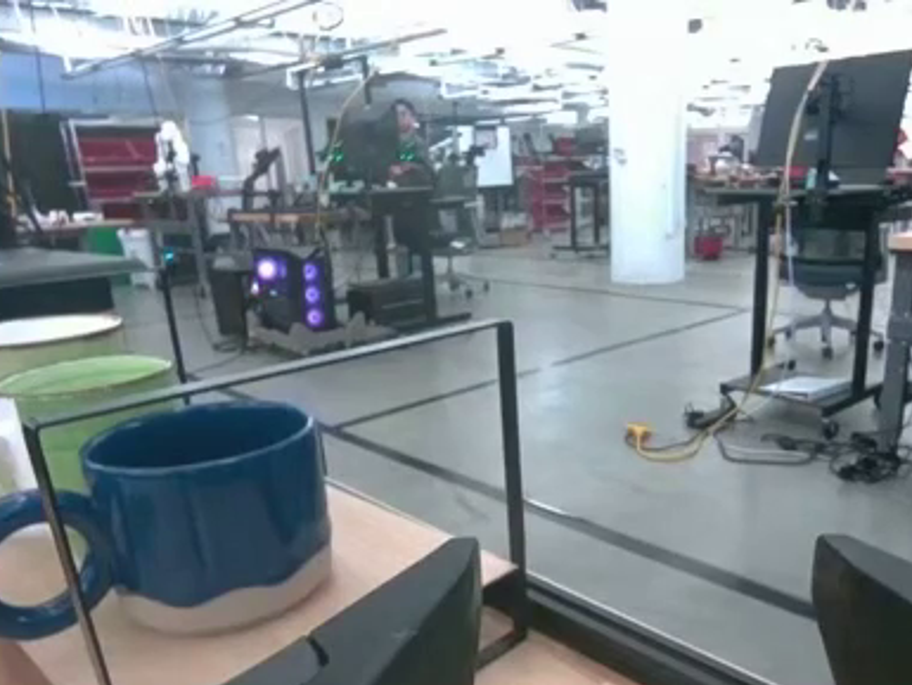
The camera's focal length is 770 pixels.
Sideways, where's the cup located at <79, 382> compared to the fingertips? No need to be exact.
28 cm left
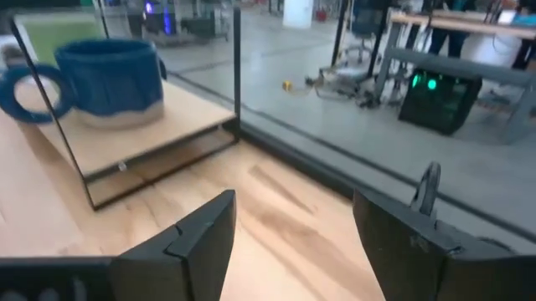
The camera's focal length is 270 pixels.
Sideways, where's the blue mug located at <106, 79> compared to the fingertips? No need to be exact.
19 cm left
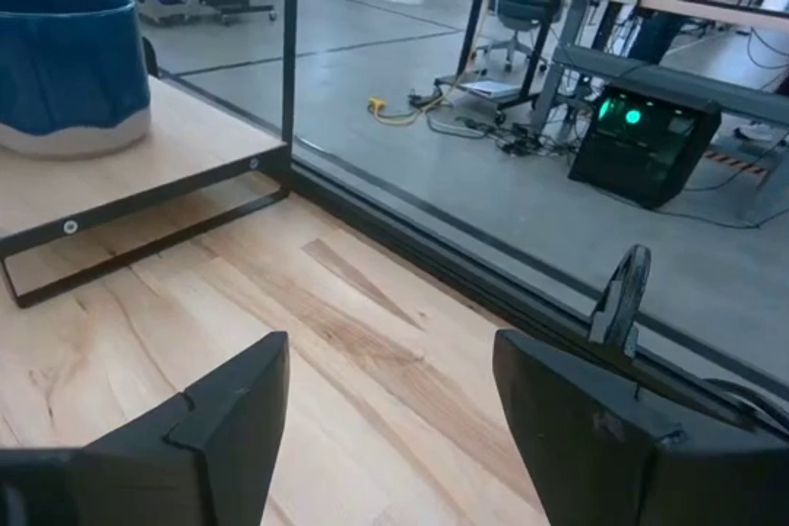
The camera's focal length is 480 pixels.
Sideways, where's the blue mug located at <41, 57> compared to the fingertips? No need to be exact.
19 cm left
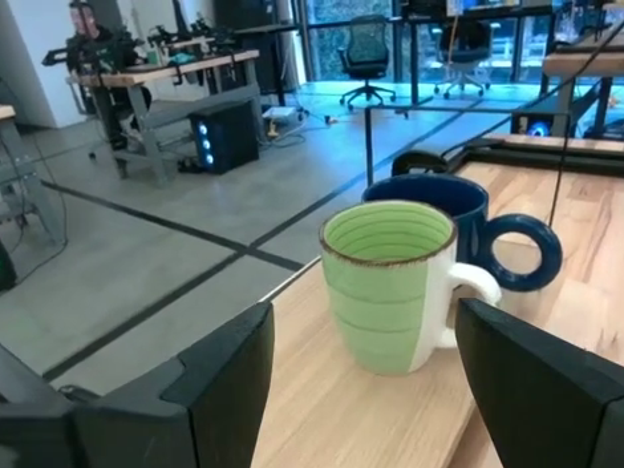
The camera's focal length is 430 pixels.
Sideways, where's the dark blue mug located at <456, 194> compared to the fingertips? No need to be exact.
11 cm right
